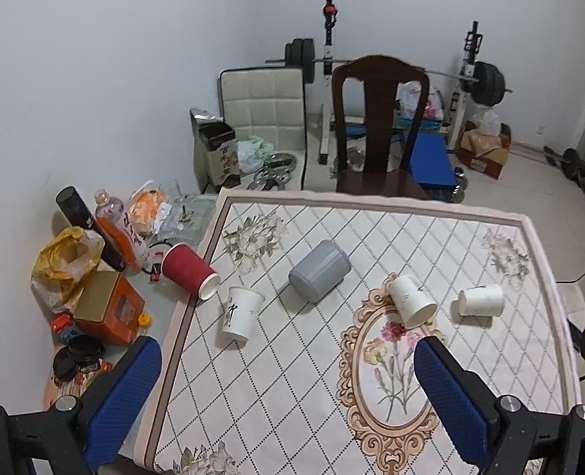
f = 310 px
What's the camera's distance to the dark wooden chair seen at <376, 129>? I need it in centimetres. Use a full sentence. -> The dark wooden chair seen at <376, 129> is at a depth of 124.8 centimetres.
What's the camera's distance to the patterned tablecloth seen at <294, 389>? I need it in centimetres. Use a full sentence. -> The patterned tablecloth seen at <294, 389> is at a depth of 49.4 centimetres.
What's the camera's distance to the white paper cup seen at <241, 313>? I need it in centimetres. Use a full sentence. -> The white paper cup seen at <241, 313> is at a depth of 53.7 centimetres.
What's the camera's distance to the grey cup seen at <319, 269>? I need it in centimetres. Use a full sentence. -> The grey cup seen at <319, 269> is at a depth of 57.0 centimetres.
